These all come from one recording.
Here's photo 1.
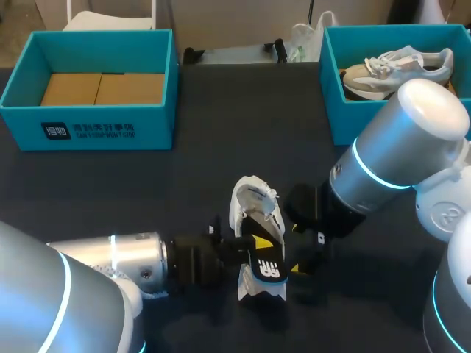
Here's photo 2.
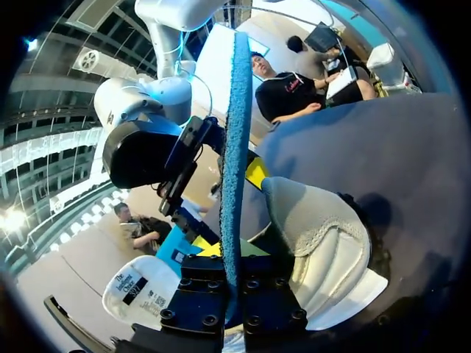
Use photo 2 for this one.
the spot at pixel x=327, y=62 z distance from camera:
1.227 m
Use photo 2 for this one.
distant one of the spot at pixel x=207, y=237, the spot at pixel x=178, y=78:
the spot at pixel x=178, y=78
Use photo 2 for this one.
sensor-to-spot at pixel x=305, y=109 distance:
0.890 m
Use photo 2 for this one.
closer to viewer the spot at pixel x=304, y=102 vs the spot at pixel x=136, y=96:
the spot at pixel x=136, y=96
